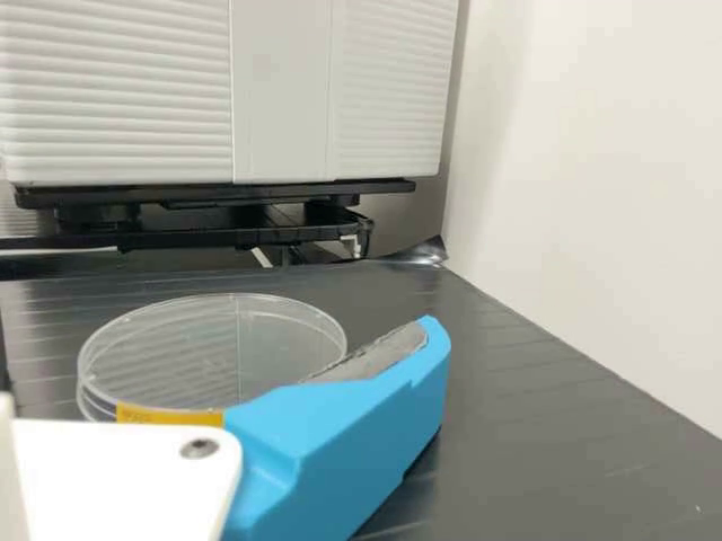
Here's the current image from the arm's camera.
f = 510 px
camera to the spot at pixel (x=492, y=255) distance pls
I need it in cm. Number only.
39.1

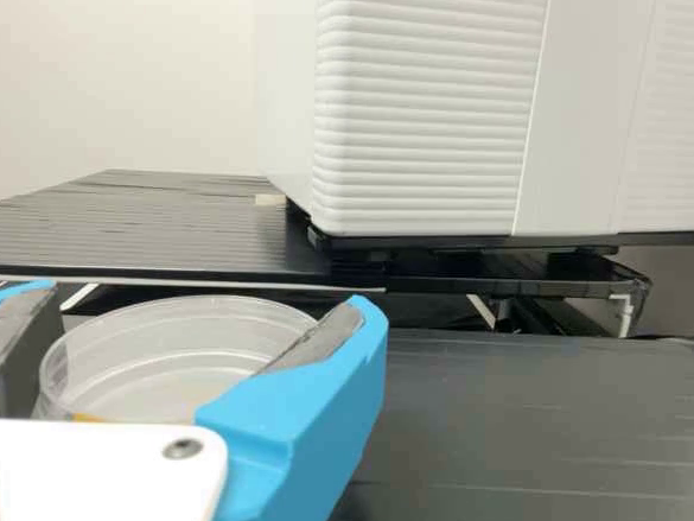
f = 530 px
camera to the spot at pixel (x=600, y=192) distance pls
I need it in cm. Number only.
32.9

